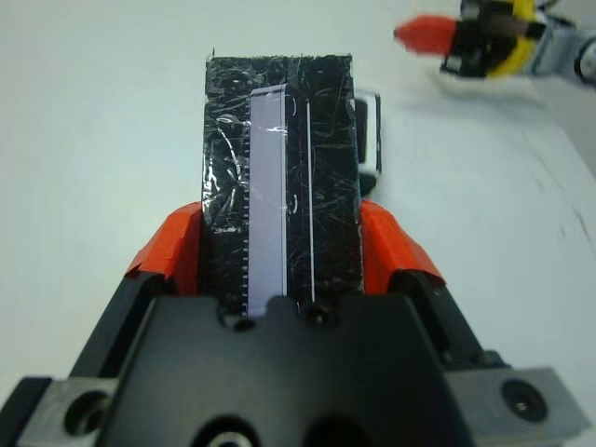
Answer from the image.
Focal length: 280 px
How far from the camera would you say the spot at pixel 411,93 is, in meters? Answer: 0.322m
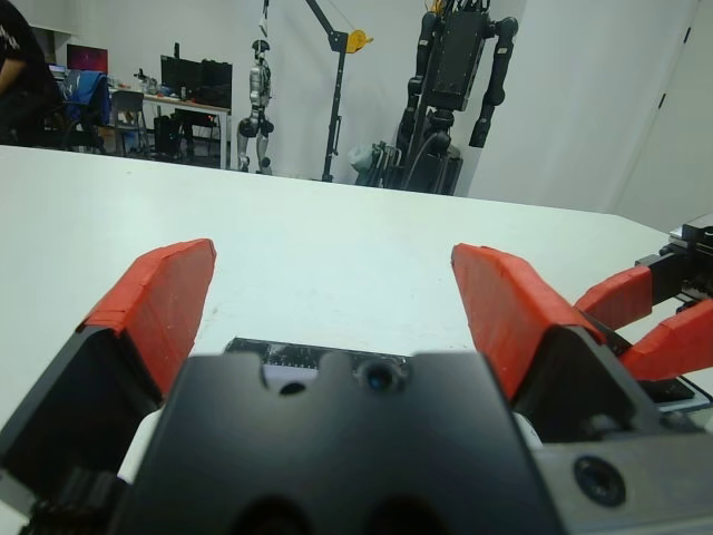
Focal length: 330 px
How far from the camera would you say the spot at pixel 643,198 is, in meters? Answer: 1.787m
